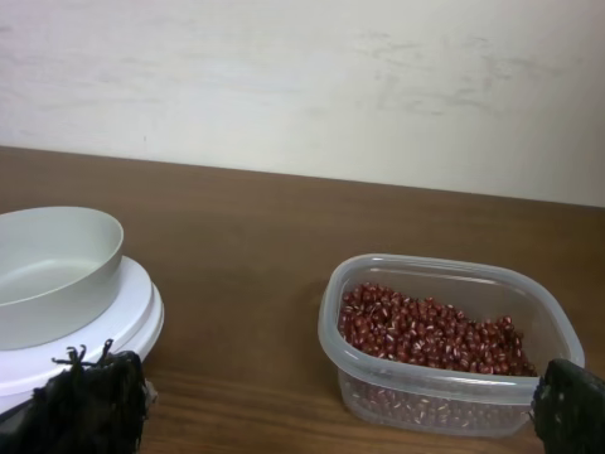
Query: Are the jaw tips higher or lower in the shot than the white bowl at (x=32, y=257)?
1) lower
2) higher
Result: 1)
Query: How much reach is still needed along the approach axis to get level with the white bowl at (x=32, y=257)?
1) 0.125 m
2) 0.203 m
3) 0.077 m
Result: 2)
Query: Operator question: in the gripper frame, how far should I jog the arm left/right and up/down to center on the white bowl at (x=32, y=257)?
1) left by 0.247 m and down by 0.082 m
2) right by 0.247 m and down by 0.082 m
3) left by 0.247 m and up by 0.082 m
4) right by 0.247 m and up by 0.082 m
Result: 1)
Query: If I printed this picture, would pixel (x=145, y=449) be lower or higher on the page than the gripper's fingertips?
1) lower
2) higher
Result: 1)
